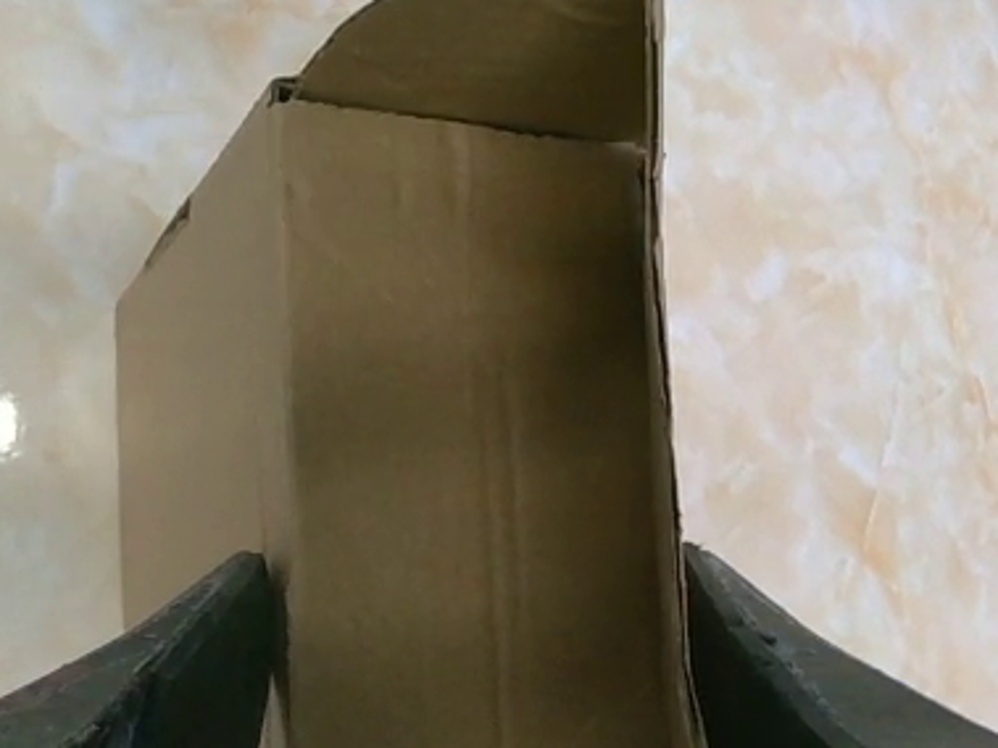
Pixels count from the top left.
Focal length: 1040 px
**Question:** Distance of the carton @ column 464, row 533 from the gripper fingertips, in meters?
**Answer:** 0.013 m.

